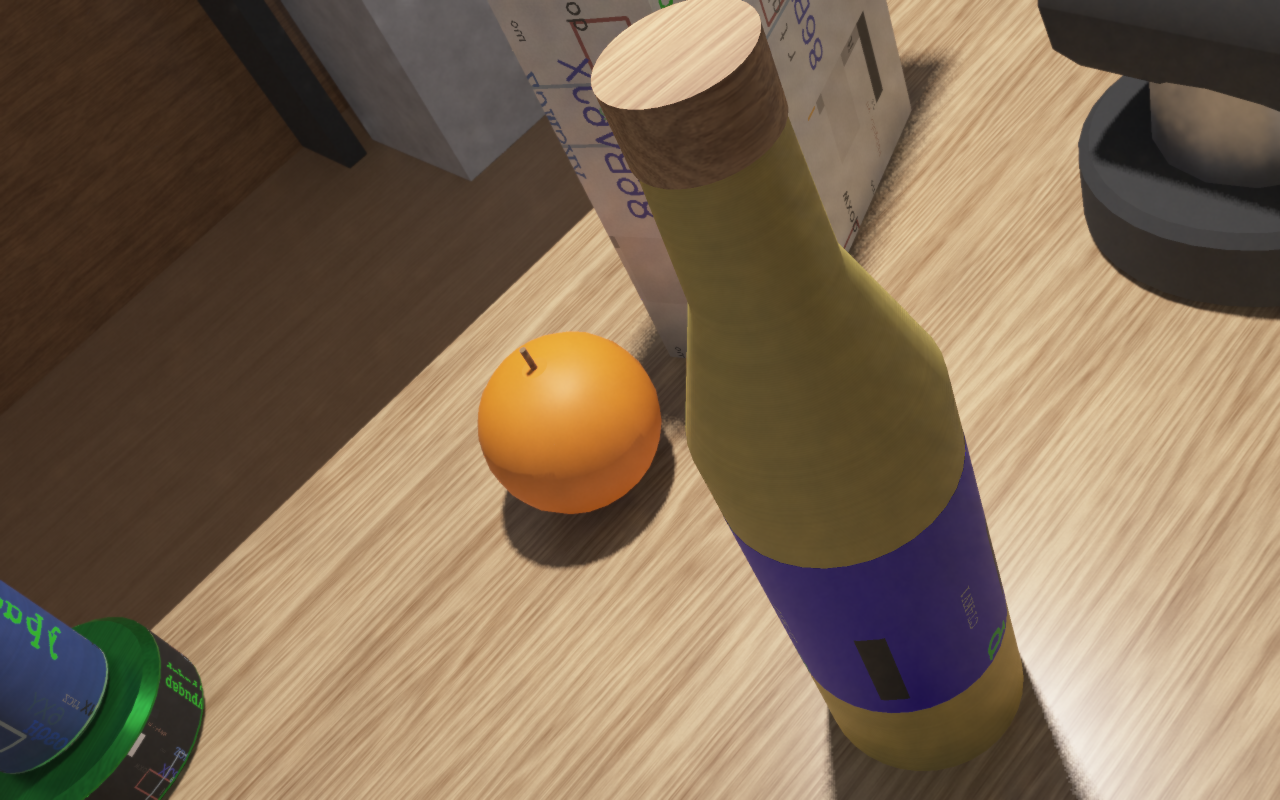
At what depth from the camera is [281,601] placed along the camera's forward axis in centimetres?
47.0

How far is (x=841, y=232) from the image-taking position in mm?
471

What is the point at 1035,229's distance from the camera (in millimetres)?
450

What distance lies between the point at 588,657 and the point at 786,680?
2.89 inches

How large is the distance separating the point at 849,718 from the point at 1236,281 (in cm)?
20.2

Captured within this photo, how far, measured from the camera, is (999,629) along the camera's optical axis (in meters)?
0.30

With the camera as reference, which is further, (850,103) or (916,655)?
(850,103)

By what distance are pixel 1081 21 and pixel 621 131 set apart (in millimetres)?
242

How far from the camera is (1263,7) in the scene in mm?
315

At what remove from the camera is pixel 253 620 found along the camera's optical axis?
0.47m

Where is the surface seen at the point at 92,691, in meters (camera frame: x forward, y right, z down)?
(0.412, -0.200, 0.107)

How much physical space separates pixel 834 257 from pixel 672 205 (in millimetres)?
37

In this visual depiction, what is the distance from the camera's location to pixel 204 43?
2.56 m

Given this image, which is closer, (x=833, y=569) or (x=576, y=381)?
(x=833, y=569)

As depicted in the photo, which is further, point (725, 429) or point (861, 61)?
point (861, 61)

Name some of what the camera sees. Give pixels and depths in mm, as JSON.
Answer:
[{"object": "bottle", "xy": [814, 401], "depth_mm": 221}]

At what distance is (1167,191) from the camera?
1.283ft

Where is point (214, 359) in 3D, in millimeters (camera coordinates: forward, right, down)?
(2350, -887, -84)
